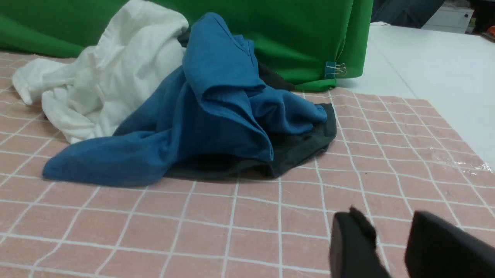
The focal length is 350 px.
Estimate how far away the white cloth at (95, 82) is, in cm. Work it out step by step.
Actual span ≈ 22.3 cm
Opposite edges: (45, 114), (188, 26)
Apparent span = sqrt((188 - 45)^2 + (114 - 26)^2) = 168 px
Distance = focal length * actual span / apparent span = 350 * 22.3 / 168 = 46.5 cm
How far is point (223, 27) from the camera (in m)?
0.454
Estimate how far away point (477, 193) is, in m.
0.428
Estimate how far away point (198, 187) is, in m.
0.392
